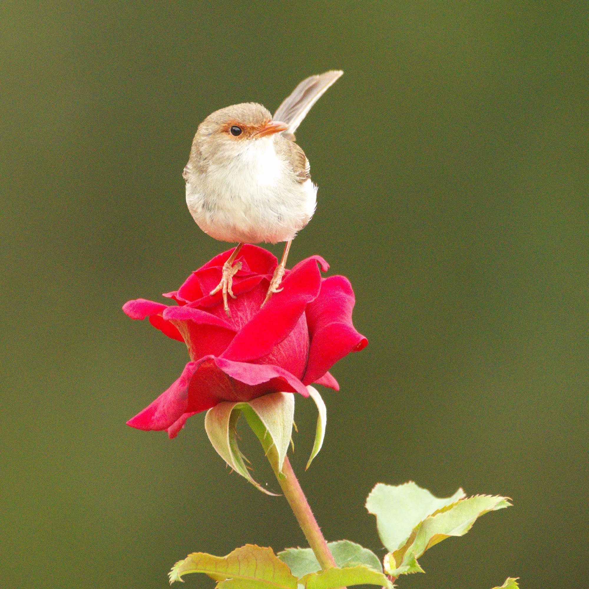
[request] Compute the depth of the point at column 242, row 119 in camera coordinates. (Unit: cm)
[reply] About 48.5 cm
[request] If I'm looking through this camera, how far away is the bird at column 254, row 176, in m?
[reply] About 0.463 m
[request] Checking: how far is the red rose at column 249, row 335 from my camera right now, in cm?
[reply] About 32.6 cm
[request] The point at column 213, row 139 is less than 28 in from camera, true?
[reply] Yes
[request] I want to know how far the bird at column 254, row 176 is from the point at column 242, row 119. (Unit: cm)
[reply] About 3.6 cm
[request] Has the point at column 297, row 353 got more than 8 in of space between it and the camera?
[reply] Yes
